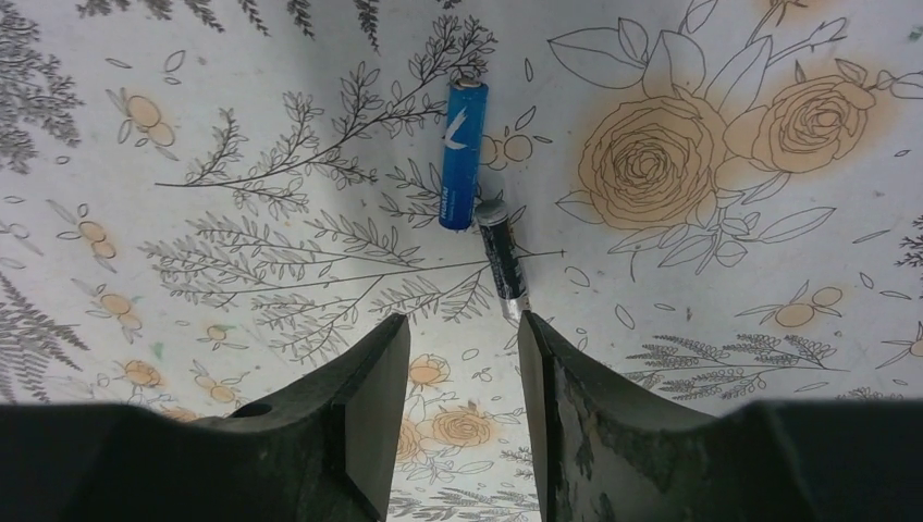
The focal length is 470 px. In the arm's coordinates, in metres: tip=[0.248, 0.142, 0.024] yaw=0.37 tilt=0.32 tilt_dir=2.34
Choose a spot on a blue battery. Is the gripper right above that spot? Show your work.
Blue battery: at (466, 109)
Where the gripper would land: (471, 285)
Offset right in the picture ~ 0.000 m
Offset up in the picture ~ 0.064 m
Picture right, in the arm's axes = (cos(yaw), sin(yaw)) = (cos(0.37), sin(0.37)) = (0.932, 0.362)
Picture up, in the arm's axes = (-sin(yaw), cos(yaw)) = (-0.362, 0.932)
Move = offset right * picture right + offset up * picture up = 0.000 * (0.932, 0.362) + 0.064 * (-0.362, 0.932) = (-0.023, 0.060) m
New position = tip + move = (0.248, 0.142) + (-0.023, 0.060) = (0.225, 0.202) m
Distance to move = sqrt((-0.023)**2 + 0.060**2) = 0.064 m
Lined up (within 0.02 m)? 0.064 >= 0.02, so no
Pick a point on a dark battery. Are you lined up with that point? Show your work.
Dark battery: at (491, 214)
Where the gripper would land: (471, 285)
Offset right in the picture ~ 0.007 m
Offset up in the picture ~ 0.033 m
Picture right, in the arm's axes = (cos(yaw), sin(yaw)) = (cos(0.37), sin(0.37)) = (0.932, 0.362)
Picture up, in the arm's axes = (-sin(yaw), cos(yaw)) = (-0.362, 0.932)
Move = offset right * picture right + offset up * picture up = 0.007 * (0.932, 0.362) + 0.033 * (-0.362, 0.932) = (-0.005, 0.033) m
New position = tip + move = (0.248, 0.142) + (-0.005, 0.033) = (0.243, 0.175) m
Distance to move = sqrt((-0.005)**2 + 0.033**2) = 0.033 m
Lined up (within 0.02 m)? 0.033 >= 0.02, so no
